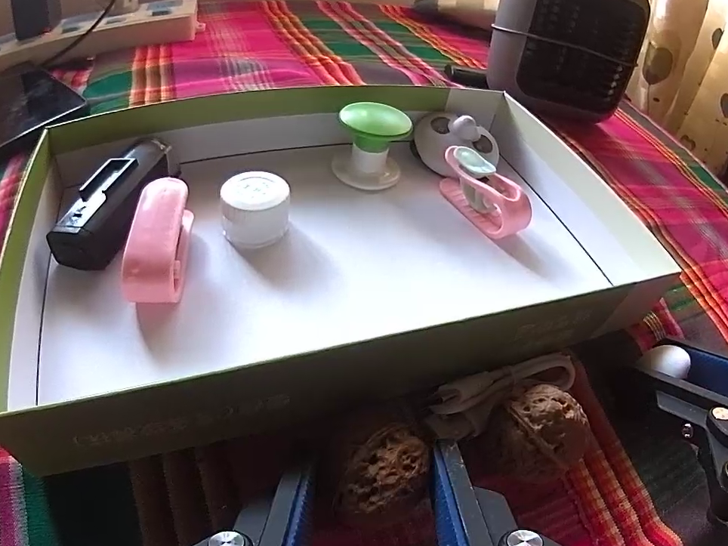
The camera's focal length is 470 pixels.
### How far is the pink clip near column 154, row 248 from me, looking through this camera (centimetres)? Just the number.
13.7

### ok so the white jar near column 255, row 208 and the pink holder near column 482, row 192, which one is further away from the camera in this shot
pink holder

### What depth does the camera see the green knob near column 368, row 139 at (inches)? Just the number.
7.3

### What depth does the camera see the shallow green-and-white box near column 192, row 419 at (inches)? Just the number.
4.3

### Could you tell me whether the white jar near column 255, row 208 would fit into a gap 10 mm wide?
no

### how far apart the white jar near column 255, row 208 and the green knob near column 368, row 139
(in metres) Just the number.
0.062

